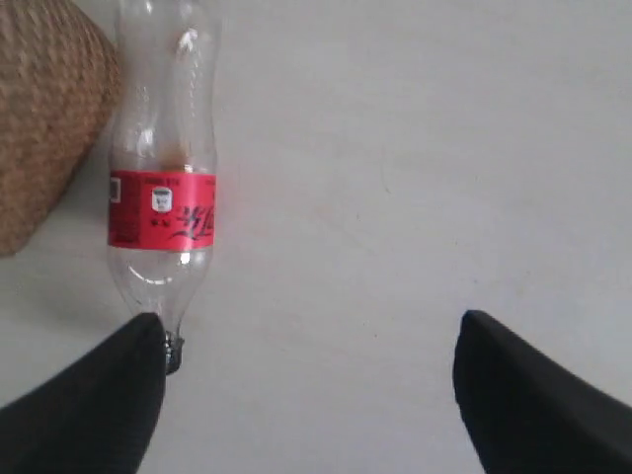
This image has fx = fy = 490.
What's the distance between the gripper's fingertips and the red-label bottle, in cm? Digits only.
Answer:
18.1
